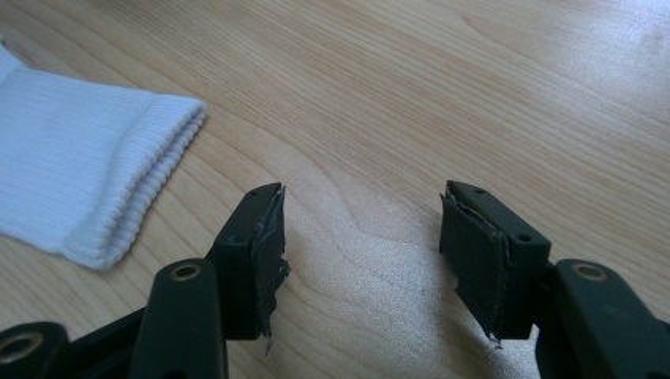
The Euclidean distance from the point at (566, 345) to the ribbed cuff at (79, 172) measures sixteen centimetres.
Checking the point at (579, 266) against the ribbed cuff at (79, 172), the one with less depth is the point at (579, 266).
Of the point at (106, 299) and the point at (566, 345), the one farther from the camera is the point at (106, 299).
Along the camera's viewing axis, the point at (277, 89) is fifteen centimetres out.
Of the point at (604, 204) and the point at (410, 46), the more distant from the viewpoint is the point at (410, 46).
The scene depth at the point at (457, 123) is thirteen centimetres.
